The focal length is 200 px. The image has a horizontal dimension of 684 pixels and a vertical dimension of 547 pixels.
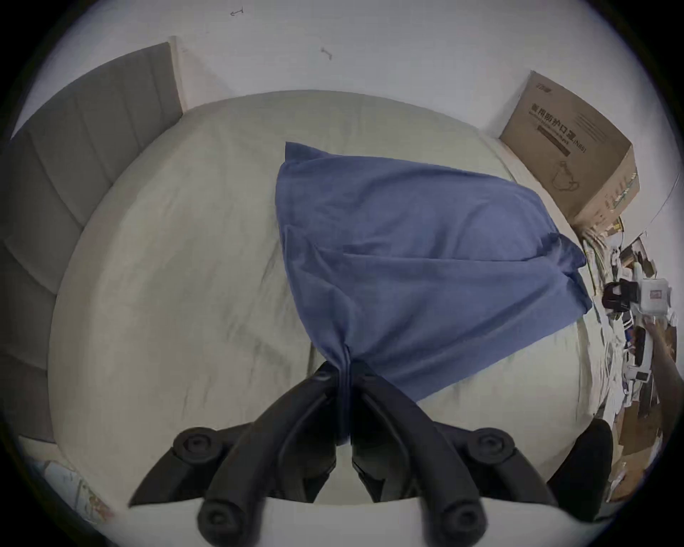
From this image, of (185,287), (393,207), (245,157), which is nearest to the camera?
(185,287)

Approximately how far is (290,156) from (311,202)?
0.368 feet

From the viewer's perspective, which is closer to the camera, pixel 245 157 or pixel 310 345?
pixel 310 345

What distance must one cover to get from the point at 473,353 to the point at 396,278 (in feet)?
0.379

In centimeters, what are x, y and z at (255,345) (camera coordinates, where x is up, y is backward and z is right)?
(-6.1, -15.6, -7.3)

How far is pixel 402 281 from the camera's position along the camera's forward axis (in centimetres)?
19.2

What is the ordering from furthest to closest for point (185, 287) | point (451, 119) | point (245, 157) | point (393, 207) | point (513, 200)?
1. point (451, 119)
2. point (513, 200)
3. point (245, 157)
4. point (393, 207)
5. point (185, 287)

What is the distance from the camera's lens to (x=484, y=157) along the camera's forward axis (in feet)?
1.426

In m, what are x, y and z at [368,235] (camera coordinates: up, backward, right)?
(0.042, -0.210, 0.028)

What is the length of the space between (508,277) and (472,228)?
85mm

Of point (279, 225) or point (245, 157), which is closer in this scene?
point (279, 225)

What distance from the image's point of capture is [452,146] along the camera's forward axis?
41.7 centimetres

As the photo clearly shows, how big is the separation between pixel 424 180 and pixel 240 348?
1.082 feet

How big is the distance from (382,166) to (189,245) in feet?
0.927

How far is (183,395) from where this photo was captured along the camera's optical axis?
12.2 centimetres

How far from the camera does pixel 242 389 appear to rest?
0.448ft

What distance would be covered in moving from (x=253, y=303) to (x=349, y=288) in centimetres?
8.9

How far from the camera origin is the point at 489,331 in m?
0.179

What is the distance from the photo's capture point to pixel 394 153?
1.083 feet

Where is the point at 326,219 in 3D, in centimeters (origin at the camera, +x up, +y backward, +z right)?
(5.9, -21.1, -1.7)

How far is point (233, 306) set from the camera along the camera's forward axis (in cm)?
16.8

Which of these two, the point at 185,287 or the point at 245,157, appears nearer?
the point at 185,287

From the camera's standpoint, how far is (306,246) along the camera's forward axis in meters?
0.194
